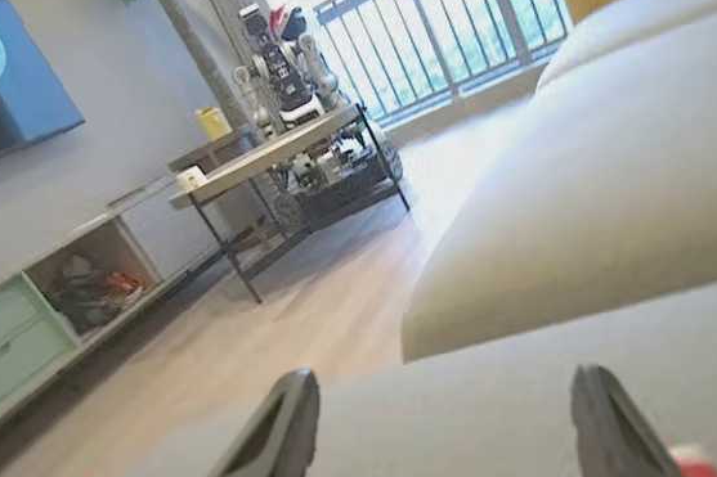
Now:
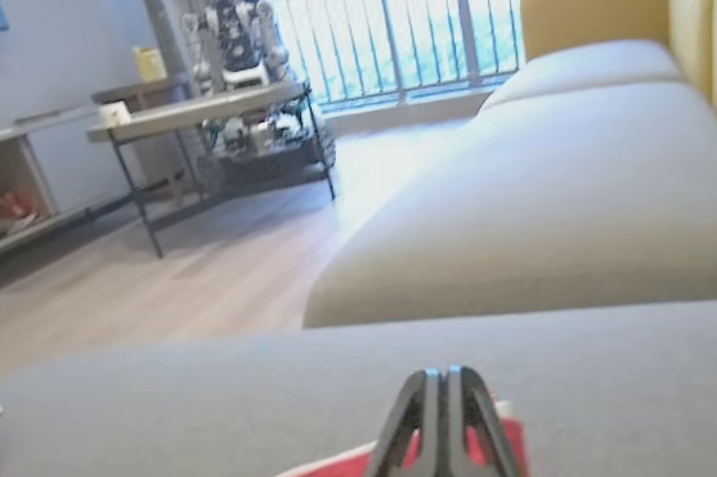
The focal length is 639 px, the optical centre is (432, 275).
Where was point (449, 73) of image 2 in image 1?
[497, 56]
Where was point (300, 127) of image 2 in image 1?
[363, 147]
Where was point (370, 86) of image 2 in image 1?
[421, 89]
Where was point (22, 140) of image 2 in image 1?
[117, 221]
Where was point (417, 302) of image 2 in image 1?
[515, 307]
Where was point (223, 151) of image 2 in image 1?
[296, 187]
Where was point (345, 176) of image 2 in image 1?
[415, 185]
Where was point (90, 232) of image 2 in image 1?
[193, 291]
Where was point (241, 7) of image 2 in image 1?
[284, 46]
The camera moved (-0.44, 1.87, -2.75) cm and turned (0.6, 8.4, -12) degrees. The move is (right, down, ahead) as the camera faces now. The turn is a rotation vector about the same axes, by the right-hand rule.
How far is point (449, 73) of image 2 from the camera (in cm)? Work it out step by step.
In image 1: (497, 56)
Lens distortion: small
Corrected for the turn = (497, 56) rotated by (-0.6, -8.4, 12) degrees = (447, 74)
Parallax in x = 447 - 449 = -2 px, too small to triangulate
Estimated depth ≈ 322.6 cm
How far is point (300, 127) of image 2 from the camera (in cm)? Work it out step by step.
In image 1: (363, 147)
Lens distortion: small
Corrected for the turn = (363, 147) rotated by (-0.6, -8.4, 12) degrees = (295, 129)
Parallax in x = 295 - 300 = -5 px, too small to triangulate
Estimated depth ≈ 270.1 cm
